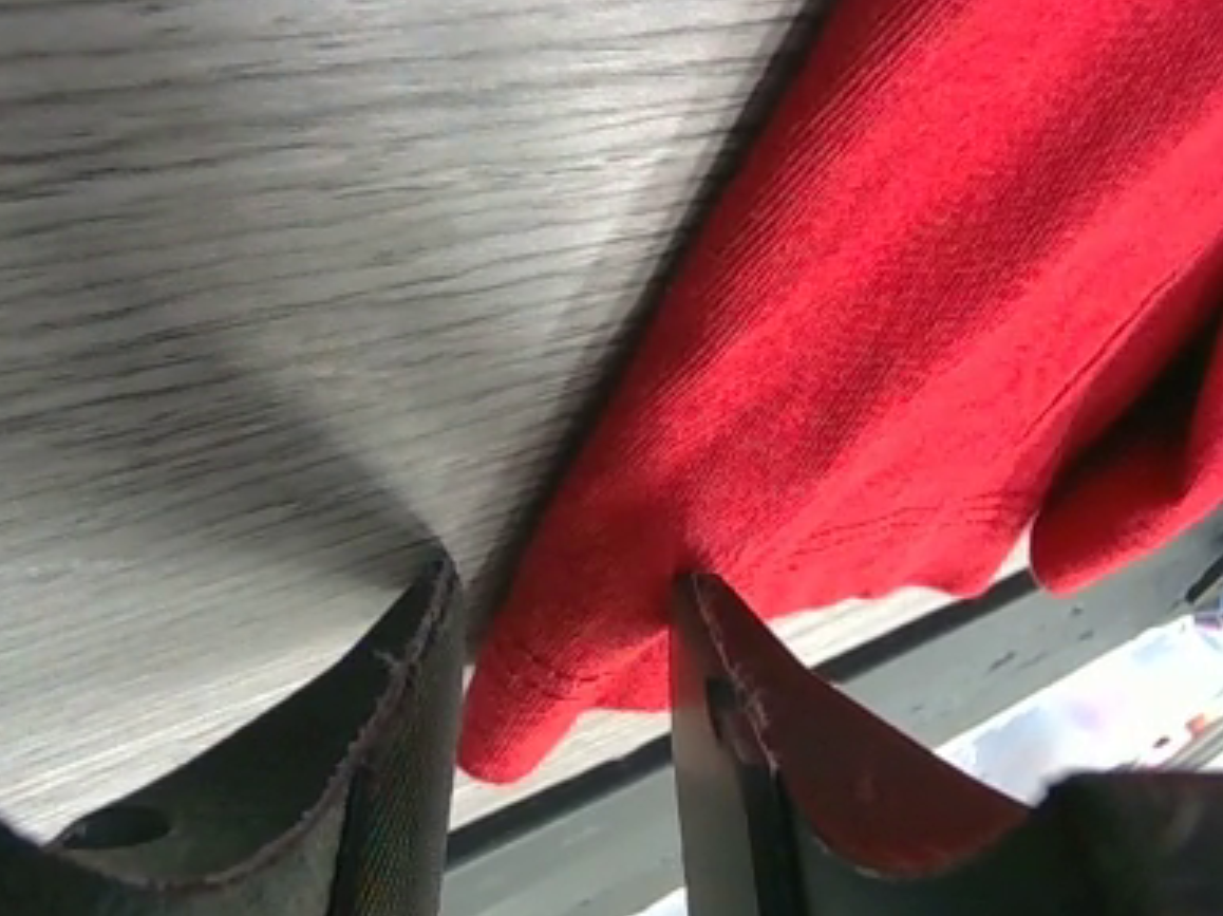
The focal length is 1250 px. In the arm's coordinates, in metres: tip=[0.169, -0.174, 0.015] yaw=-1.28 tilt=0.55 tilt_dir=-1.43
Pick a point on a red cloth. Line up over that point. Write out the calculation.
Red cloth: at (1218, 33)
Where the gripper would land: (570, 580)
Gap right in the image ≈ 0.081 m
Gap up in the image ≈ 0.049 m
Image right, in the arm's axes = (cos(yaw), sin(yaw)) = (cos(-1.28), sin(-1.28)) = (0.287, -0.958)
Image up, in the arm's axes = (-sin(yaw), cos(yaw)) = (0.958, 0.287)
Move = gap right * image right + gap up * image up = 0.081 * (0.287, -0.958) + 0.049 * (0.958, 0.287) = (0.070, -0.064) m
Target = tip + move = (0.169, -0.174) + (0.070, -0.064) = (0.239, -0.238) m
Length of the move = sqrt(0.070^2 + (-0.064)^2) = 0.095 m
Lined up to begin with (within 0.02 m)? 0.095 >= 0.02, so no
